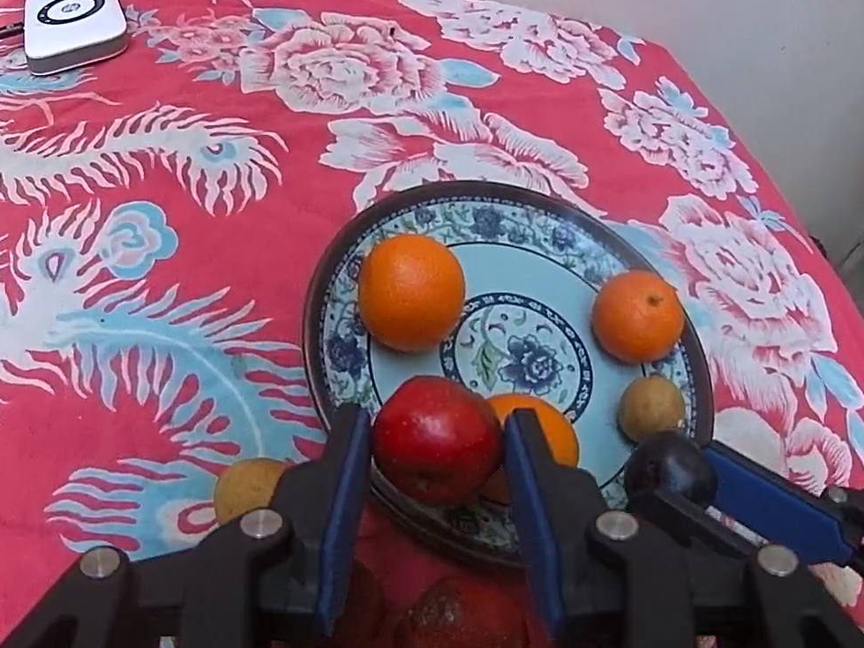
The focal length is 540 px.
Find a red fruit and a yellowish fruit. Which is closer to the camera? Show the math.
Red fruit: at (437, 446), depth ≈ 11.2 cm
Yellowish fruit: at (653, 403), depth ≈ 16.2 cm
Compare the depths: 11.2 < 16.2
Closer to the camera: red fruit
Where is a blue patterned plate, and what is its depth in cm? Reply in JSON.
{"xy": [535, 259], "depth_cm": 21.5}
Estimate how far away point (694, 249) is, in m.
0.259
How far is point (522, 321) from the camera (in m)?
0.194
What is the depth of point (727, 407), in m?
0.199
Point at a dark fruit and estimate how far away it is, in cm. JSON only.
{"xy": [667, 462], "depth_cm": 12.9}
